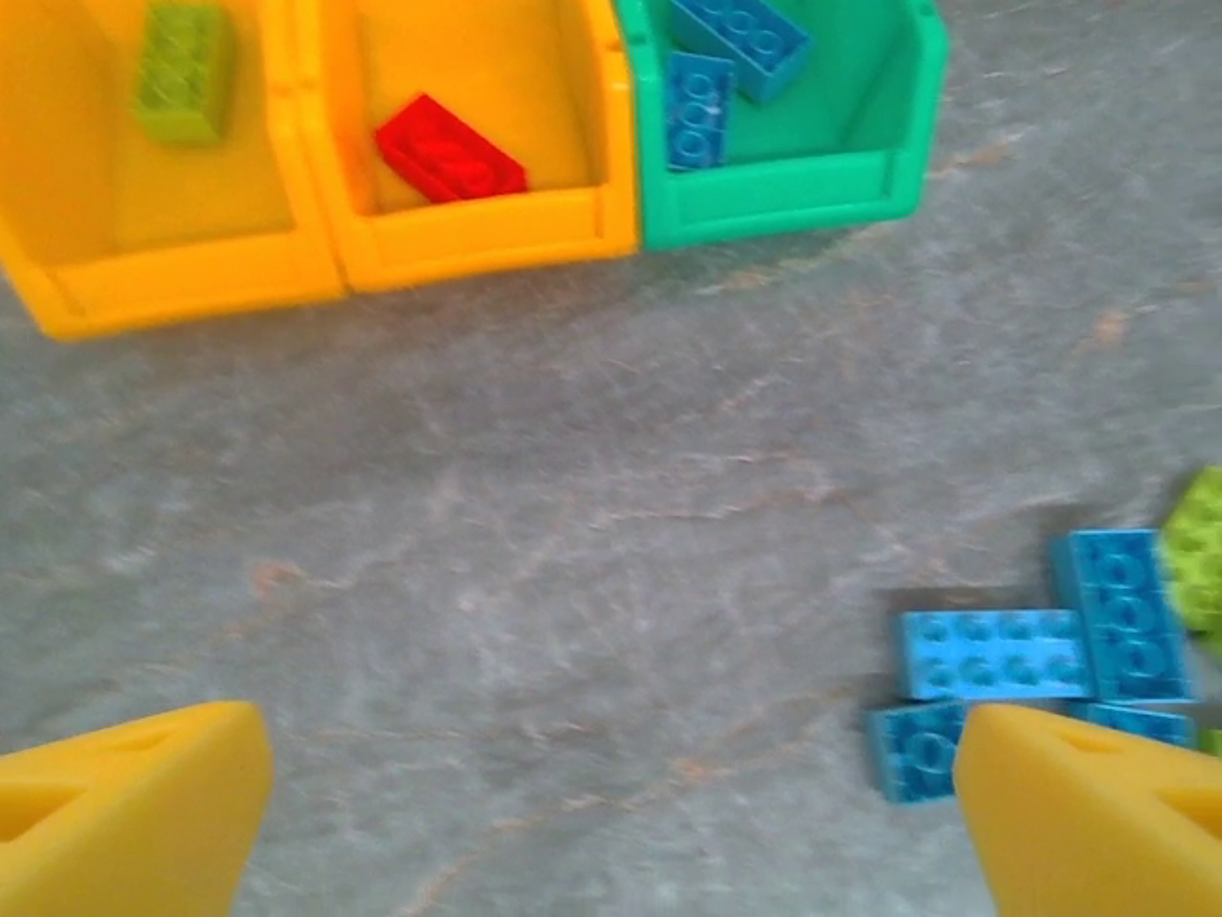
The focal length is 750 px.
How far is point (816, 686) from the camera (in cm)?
29.2
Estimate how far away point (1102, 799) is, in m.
0.068
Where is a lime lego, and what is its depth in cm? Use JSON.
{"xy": [186, 71], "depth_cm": 33.8}
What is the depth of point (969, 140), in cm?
36.4
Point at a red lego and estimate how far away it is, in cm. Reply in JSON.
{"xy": [447, 149], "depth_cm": 32.8}
